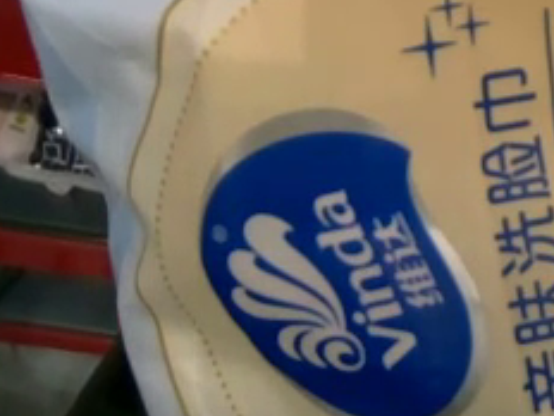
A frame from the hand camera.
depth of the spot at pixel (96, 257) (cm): 71.5
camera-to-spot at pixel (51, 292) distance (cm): 110.8
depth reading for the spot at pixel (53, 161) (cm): 67.0
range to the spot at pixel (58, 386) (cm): 113.6
